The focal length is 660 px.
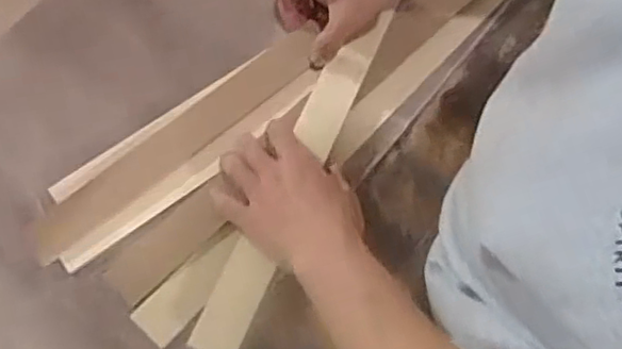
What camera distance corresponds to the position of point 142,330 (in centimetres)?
55.3

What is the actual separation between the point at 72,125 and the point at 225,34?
6.72 inches

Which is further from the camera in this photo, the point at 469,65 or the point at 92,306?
the point at 469,65

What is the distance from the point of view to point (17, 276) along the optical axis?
0.564 metres

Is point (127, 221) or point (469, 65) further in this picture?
point (469, 65)

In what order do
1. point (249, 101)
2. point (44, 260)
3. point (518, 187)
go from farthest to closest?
point (249, 101) → point (44, 260) → point (518, 187)

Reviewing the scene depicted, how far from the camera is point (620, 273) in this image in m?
0.253

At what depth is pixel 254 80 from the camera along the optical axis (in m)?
0.643

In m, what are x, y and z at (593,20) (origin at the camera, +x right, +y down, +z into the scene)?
(0.142, -0.078, 0.334)

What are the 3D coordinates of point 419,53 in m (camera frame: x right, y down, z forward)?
(0.107, -0.119, 0.654)

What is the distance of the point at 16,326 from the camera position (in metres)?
0.546

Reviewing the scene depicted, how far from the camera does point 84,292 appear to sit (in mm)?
563

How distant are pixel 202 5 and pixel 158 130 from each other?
139 mm

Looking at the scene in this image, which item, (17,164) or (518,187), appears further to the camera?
(17,164)

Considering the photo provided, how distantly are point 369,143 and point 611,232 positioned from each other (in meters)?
0.366

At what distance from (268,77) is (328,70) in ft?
0.191

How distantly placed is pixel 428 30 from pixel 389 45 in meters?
0.046

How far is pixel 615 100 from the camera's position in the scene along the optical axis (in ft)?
0.955

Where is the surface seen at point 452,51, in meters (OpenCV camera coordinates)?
(0.140, -0.122, 0.659)

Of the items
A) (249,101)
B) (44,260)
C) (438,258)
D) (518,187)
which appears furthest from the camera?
(249,101)

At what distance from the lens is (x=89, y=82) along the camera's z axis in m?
0.621

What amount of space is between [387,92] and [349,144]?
6.9 cm

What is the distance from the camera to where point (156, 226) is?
1.948ft
